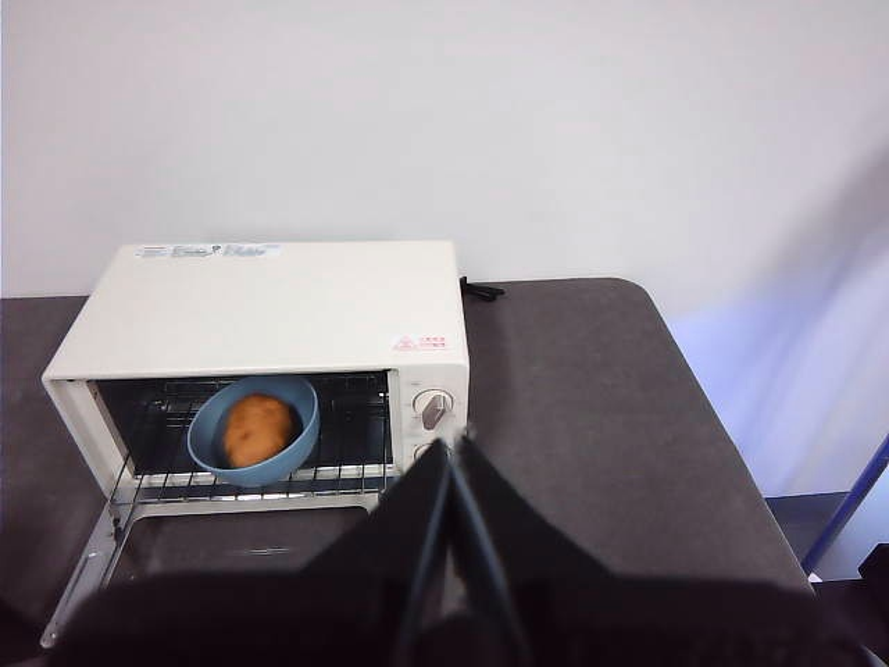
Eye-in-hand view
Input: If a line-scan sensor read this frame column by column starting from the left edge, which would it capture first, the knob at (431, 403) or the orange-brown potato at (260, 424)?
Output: The orange-brown potato.
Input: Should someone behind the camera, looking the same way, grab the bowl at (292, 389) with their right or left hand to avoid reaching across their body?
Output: Left.
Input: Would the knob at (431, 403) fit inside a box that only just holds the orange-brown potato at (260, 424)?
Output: Yes.
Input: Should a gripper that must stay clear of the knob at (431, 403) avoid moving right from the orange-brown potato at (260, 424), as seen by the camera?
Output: Yes.
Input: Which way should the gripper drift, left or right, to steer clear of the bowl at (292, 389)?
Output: Right.
